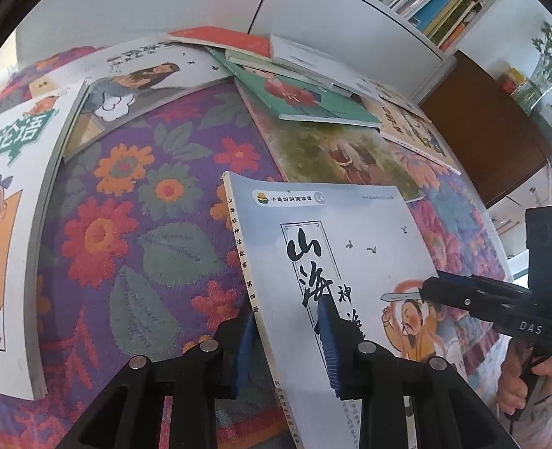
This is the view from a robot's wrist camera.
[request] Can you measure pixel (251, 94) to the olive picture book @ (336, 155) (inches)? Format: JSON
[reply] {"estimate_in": 4.0}
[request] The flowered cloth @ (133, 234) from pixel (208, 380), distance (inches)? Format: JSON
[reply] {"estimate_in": 3.4}
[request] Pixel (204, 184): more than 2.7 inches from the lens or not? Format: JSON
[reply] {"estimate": true}
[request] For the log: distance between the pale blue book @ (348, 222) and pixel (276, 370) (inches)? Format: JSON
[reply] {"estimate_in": 4.3}
